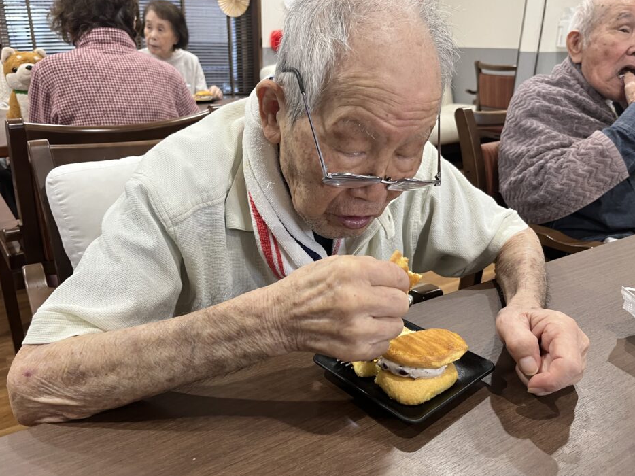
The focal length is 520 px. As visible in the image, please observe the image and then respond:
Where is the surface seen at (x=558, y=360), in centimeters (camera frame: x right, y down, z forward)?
(36, 18, 79)

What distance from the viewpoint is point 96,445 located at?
68cm

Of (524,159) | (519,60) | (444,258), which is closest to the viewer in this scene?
(444,258)

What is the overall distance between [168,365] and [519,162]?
157cm

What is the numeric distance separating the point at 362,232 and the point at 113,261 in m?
0.47

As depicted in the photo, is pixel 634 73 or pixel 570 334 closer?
pixel 570 334

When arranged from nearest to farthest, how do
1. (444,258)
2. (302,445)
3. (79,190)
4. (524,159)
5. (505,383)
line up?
(302,445)
(505,383)
(79,190)
(444,258)
(524,159)

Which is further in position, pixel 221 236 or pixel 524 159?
pixel 524 159

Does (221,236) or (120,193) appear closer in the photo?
(221,236)

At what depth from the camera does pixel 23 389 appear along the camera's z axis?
0.80 m

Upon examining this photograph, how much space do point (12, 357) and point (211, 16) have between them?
17.0 ft

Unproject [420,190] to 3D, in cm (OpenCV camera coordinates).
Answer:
(25, -12, 128)

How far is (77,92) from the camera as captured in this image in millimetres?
2157

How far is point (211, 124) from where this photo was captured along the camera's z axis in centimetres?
111

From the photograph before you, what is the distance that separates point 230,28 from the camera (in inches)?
255

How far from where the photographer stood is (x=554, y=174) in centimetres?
181

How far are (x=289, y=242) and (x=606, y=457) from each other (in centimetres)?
62

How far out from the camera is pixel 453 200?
1321mm

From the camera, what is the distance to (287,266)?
3.47ft

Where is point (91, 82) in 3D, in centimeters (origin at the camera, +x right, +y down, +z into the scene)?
(-94, -64, 216)

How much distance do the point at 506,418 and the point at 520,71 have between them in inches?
208

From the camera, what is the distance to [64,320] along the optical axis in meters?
0.84

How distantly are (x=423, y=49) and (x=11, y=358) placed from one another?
223cm
